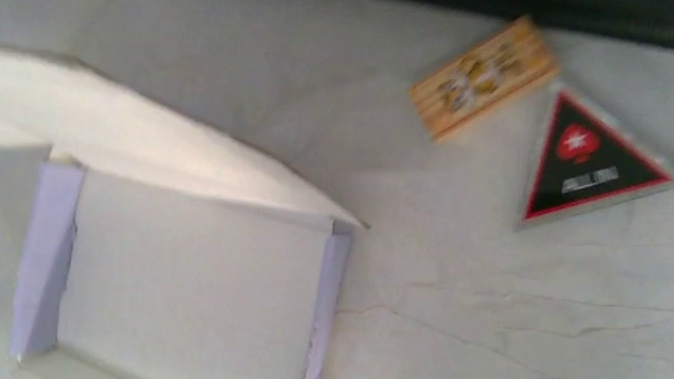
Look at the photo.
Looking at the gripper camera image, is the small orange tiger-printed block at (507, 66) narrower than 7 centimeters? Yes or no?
yes
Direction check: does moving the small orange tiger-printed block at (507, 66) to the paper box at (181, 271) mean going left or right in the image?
left
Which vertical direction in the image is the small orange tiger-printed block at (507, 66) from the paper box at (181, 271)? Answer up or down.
up
